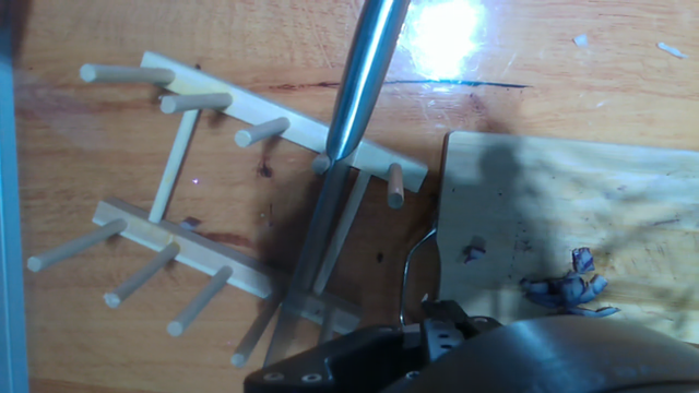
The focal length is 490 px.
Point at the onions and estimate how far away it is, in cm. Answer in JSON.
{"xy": [568, 288], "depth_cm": 34.3}
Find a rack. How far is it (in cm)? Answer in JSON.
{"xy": [208, 251], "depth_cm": 36.6}
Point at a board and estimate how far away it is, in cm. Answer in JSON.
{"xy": [591, 207], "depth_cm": 34.1}
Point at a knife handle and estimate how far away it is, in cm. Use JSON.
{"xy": [367, 66], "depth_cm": 24.9}
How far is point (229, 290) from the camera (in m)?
0.392
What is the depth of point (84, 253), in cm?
39.3
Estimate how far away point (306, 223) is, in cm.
37.6
